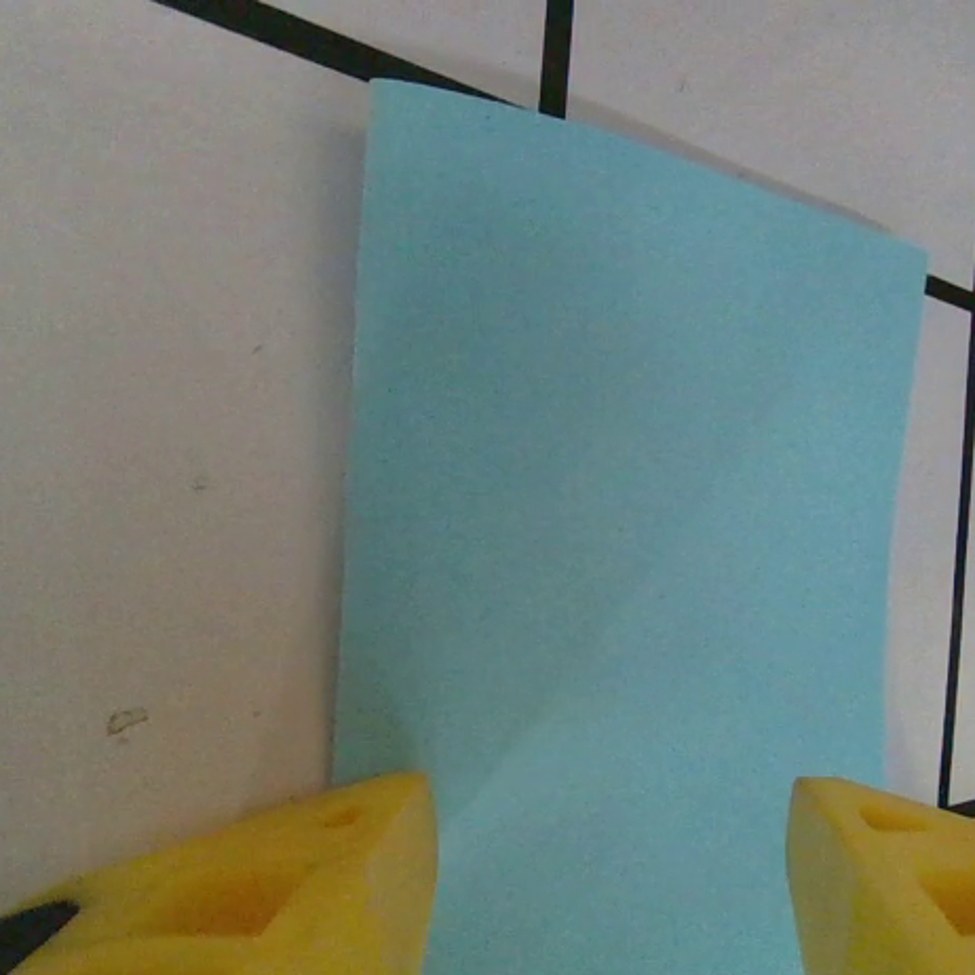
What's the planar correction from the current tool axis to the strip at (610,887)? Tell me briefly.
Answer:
You'd move 0.1 cm to the right and 2.3 cm down.
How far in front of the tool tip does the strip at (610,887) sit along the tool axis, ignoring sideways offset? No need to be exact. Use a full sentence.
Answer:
The along-axis distance from the fingertips to the strip at (610,887) works out to 1 centimeter.
